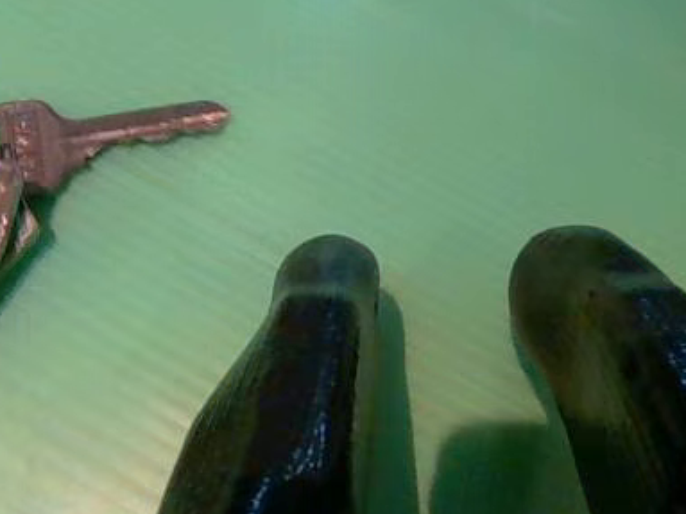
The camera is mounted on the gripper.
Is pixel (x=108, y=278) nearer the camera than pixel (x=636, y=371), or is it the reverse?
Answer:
pixel (x=636, y=371)
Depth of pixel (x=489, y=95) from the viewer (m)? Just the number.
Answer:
0.143
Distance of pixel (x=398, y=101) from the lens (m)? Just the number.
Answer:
0.140
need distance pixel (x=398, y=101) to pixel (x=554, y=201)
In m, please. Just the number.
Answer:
0.036
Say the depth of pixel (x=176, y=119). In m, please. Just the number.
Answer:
0.132
